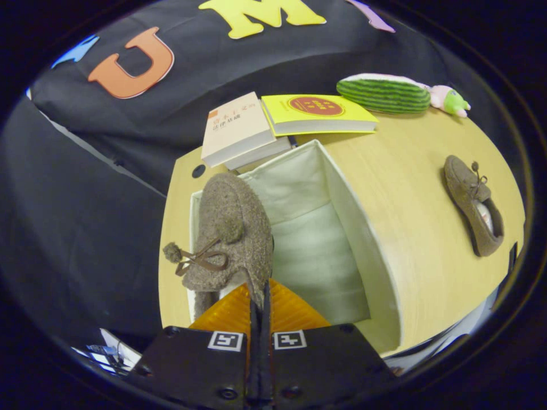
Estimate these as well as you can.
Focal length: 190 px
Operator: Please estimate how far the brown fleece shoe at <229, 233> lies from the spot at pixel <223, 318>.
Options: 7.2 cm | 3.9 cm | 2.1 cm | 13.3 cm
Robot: 7.2 cm
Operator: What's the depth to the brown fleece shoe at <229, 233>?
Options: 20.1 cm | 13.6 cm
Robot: 13.6 cm
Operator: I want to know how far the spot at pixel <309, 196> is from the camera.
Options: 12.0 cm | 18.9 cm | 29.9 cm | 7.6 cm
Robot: 29.9 cm
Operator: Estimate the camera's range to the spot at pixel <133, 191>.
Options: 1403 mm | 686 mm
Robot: 686 mm
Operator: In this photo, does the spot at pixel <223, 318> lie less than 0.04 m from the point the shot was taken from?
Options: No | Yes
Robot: No
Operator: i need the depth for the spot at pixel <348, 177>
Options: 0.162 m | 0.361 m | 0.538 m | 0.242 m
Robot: 0.361 m
